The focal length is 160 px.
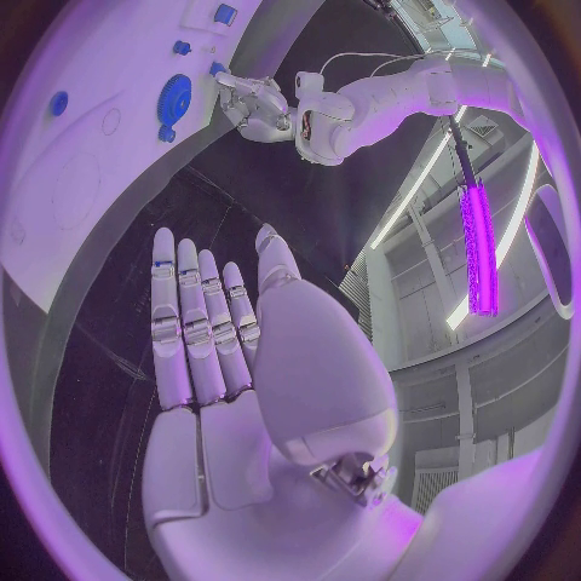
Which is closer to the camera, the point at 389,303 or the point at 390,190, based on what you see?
the point at 390,190

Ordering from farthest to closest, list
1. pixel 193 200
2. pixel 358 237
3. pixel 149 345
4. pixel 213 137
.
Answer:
pixel 358 237
pixel 193 200
pixel 149 345
pixel 213 137

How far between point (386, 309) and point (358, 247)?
1.06 m

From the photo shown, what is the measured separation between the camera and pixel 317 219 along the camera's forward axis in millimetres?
1032

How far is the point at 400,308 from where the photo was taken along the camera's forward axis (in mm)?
2181

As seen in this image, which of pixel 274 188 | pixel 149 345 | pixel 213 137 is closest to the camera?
pixel 213 137

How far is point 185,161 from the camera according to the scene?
10.77 inches

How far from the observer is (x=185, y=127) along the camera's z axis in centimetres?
20.1

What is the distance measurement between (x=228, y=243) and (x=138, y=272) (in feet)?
1.42

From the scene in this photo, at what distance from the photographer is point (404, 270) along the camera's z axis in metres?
2.22

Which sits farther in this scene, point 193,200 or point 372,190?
point 372,190

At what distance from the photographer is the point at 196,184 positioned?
2.260ft

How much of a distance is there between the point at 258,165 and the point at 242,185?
0.12m

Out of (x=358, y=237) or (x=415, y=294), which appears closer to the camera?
(x=358, y=237)

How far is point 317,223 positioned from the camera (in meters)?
1.05

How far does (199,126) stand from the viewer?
239mm

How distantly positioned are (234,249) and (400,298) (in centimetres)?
253.9

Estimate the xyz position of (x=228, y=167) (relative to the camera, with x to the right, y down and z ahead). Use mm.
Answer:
(-301, -518, 736)

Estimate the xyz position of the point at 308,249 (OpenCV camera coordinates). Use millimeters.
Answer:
(159, -228, 1125)

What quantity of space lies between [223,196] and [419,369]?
88.08 inches

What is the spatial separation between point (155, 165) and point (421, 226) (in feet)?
9.69

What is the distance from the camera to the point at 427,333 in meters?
1.76

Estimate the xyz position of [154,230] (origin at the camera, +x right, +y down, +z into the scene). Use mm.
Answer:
(-558, -204, 543)
